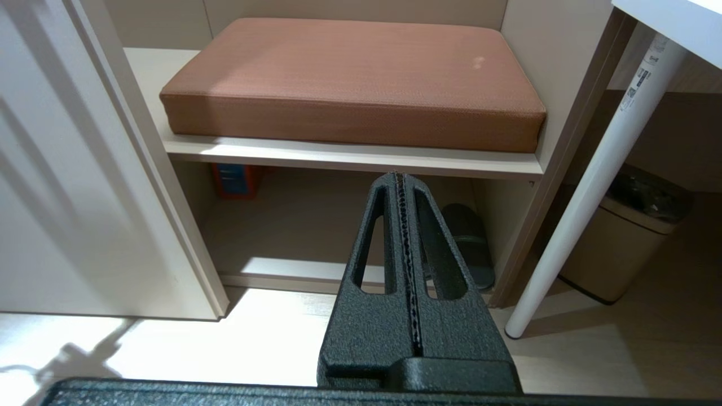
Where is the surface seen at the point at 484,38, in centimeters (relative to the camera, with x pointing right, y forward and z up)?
(28.0, 83.8, 39.2)

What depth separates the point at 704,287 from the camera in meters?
0.948

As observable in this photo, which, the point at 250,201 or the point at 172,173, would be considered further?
the point at 250,201

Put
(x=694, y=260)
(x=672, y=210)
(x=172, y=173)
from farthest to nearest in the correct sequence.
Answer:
(x=694, y=260)
(x=672, y=210)
(x=172, y=173)

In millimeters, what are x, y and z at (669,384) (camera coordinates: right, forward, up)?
(650, 767, -376)

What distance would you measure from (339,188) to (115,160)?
2.102 ft

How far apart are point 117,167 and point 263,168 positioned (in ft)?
1.911

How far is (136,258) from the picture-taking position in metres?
0.709

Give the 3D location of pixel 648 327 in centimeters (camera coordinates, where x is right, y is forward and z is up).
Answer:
(68.3, 86.2, -28.9)

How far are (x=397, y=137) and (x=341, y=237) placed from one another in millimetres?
408

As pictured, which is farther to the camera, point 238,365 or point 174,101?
point 238,365

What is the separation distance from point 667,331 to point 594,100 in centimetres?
68.4

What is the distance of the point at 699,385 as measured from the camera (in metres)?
0.766

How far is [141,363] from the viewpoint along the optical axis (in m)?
0.775

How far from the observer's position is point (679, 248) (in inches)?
40.84

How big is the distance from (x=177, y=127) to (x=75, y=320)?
54.7cm

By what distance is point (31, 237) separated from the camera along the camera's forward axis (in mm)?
682

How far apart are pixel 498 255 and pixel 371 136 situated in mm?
424

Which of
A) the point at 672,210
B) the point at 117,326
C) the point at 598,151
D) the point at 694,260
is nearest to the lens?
the point at 598,151

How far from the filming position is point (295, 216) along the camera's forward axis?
1035 millimetres

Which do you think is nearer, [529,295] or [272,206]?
[529,295]

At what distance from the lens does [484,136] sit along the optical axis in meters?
0.642

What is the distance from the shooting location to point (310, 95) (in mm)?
630
